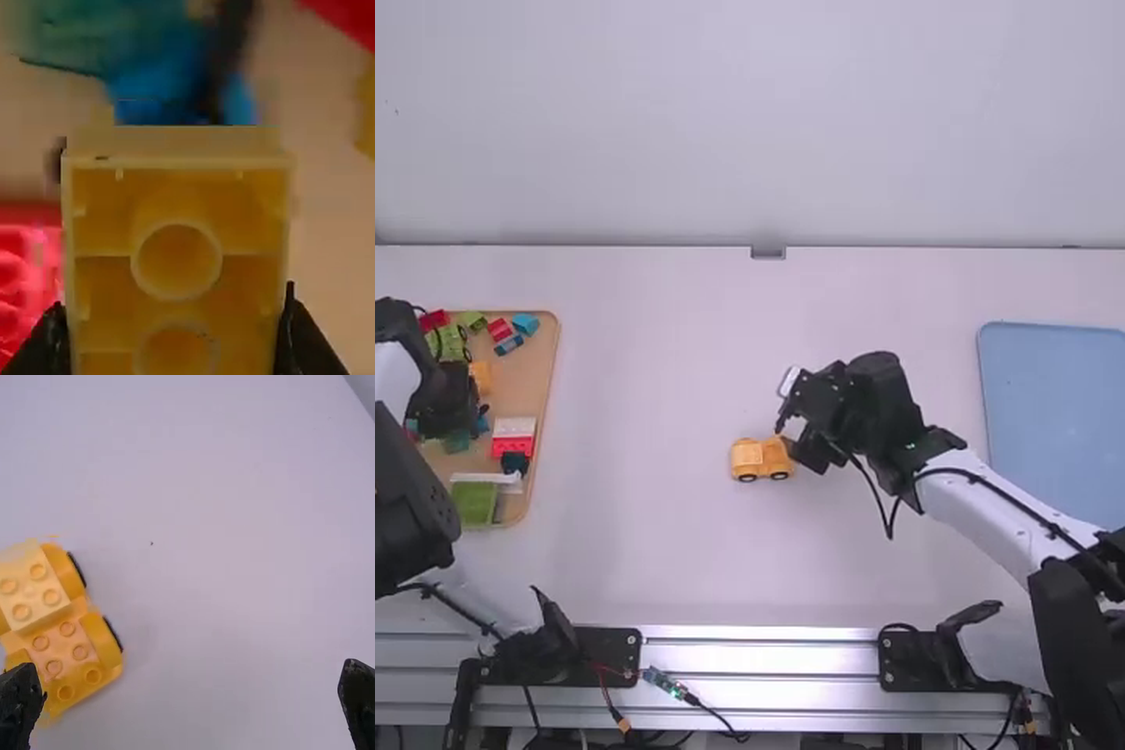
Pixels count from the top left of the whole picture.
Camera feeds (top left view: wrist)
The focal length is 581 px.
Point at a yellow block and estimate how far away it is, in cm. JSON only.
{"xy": [175, 288], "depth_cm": 8.2}
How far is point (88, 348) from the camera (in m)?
0.083
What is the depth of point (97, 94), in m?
0.150
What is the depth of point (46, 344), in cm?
7.8
